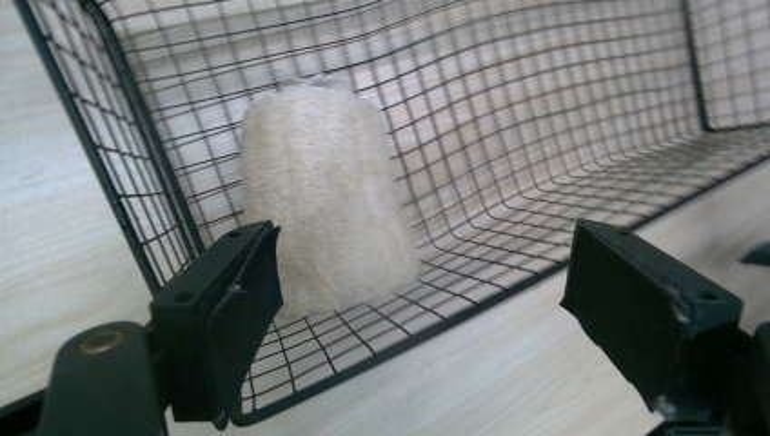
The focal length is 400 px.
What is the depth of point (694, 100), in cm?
29.8
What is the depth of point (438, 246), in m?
0.224
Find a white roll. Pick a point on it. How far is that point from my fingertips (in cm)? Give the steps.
Where the fingertips would meet: pixel (418, 244), depth ≈ 11.4 cm
White roll: pixel (318, 186), depth ≈ 13.3 cm
Forward = object depth - fingertip depth = 13.3 - 11.4 = 1.9 cm
Right of the fingertips ≈ -3.2 cm
Down from the fingertips ≈ -1.8 cm
Straight-line distance = √(forward² + right² + down²) = √(1.9² + (-3.2)² + (-1.8)²) = 4.1 cm
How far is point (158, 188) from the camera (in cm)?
17.1
